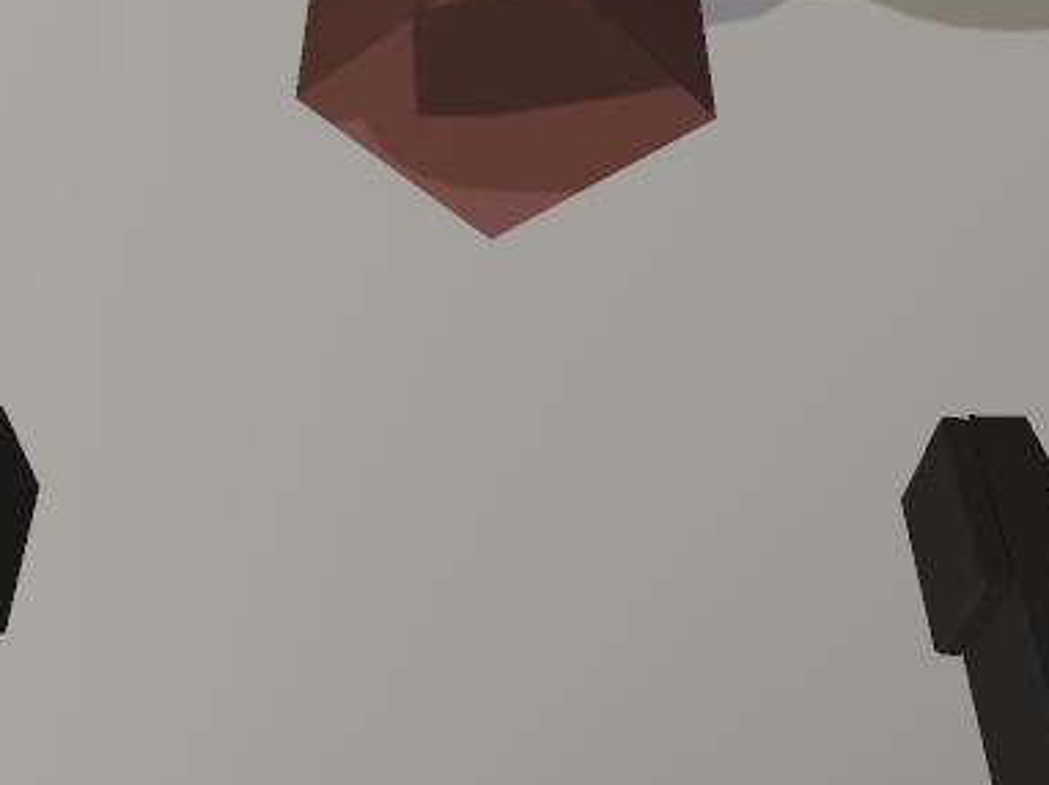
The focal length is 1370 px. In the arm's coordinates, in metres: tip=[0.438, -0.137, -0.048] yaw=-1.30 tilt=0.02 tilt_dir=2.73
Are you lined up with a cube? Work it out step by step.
Cube: pixel (506, 9)
Spot straight below the gripper: (471, 135)
Offset right in the picture ≈ 0.004 m
Offset up in the picture ≈ 0.017 m
Picture right, in the arm's axes = (cos(yaw), sin(yaw)) = (cos(-1.30), sin(-1.30)) = (0.267, -0.964)
Picture up, in the arm's axes = (-sin(yaw), cos(yaw)) = (0.964, 0.267)
Move = offset right · picture right + offset up · picture up = 0.004 · (0.267, -0.964) + 0.017 · (0.964, 0.267) = (0.017, 0.001) m
Target = tip + move = (0.438, -0.137) + (0.017, 0.001) = (0.455, -0.136) m
Length of the move = √(0.017² + 0.001²) = 0.017 m
Lined up (within 0.02 m)? 0.017 < 0.02, so yes
